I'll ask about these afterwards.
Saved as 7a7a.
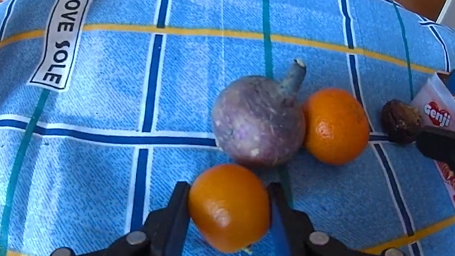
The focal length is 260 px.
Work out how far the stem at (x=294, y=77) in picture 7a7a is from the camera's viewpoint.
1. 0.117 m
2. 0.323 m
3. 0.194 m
1
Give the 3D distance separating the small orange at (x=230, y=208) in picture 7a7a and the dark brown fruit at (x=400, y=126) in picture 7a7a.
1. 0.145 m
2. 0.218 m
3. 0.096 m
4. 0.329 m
1
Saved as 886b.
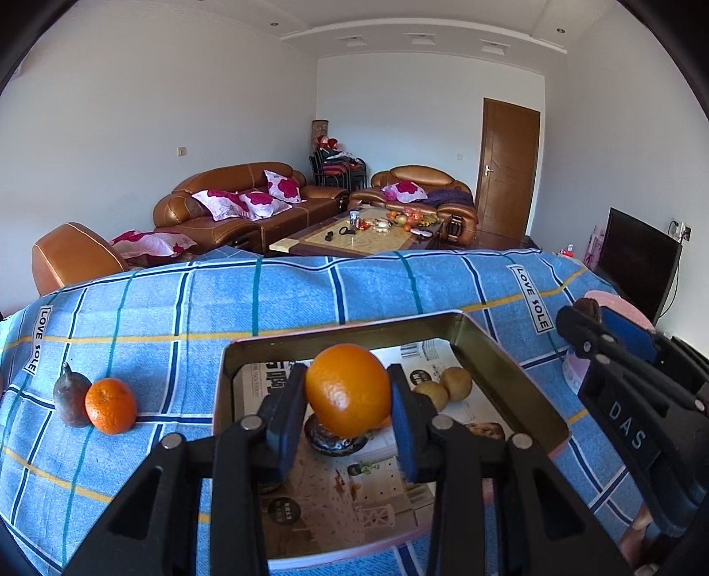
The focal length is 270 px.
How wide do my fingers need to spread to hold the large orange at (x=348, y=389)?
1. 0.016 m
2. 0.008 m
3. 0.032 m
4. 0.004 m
3
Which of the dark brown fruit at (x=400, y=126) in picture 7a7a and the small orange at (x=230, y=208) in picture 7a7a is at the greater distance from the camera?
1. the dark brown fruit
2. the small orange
1
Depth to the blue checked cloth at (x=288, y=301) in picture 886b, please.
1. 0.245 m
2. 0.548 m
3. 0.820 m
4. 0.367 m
1
